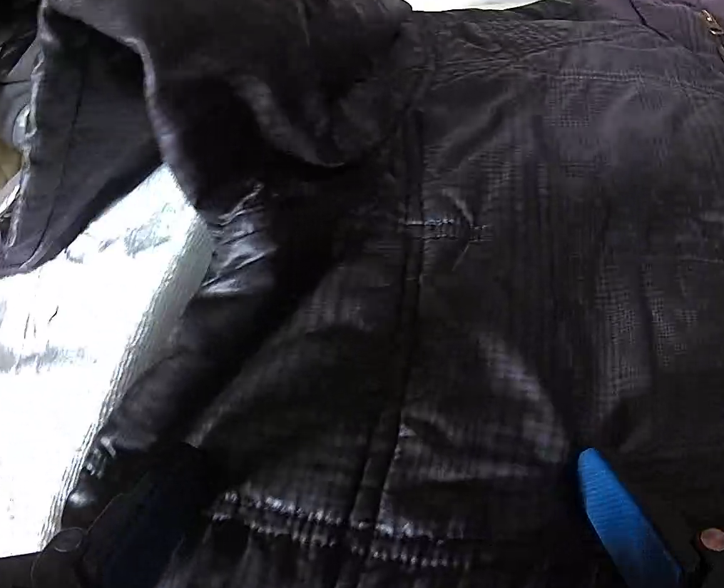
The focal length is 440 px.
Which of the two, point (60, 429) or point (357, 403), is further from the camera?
point (60, 429)

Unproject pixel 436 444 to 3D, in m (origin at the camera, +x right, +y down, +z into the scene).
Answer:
(0.017, 0.034, 0.095)

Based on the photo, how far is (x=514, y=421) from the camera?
3.67 inches

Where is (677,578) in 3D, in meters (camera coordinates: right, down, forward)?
(0.052, 0.046, 0.046)

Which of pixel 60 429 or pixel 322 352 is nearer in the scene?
pixel 322 352

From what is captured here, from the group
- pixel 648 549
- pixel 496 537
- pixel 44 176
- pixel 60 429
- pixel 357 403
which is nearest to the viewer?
pixel 648 549

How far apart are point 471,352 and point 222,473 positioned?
6.8 cm

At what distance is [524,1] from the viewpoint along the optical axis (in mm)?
279

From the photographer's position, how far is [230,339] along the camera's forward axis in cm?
10.8

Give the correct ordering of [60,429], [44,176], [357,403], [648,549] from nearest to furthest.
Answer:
1. [648,549]
2. [357,403]
3. [60,429]
4. [44,176]

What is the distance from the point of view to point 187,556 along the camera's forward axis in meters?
0.08

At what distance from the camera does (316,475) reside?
93mm

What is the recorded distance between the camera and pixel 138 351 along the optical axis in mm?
133

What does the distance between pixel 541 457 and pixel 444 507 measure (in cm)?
2.5

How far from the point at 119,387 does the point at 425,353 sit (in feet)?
0.32

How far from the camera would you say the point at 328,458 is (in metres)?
0.10

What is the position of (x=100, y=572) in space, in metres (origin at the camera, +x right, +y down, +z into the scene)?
(-0.046, 0.047, 0.054)

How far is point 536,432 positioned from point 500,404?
0.036 ft

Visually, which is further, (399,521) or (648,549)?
(399,521)

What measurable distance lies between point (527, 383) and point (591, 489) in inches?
1.18

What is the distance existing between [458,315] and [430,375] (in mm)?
18

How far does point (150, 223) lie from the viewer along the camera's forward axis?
18.0 cm

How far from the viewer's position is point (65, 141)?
15.3 centimetres
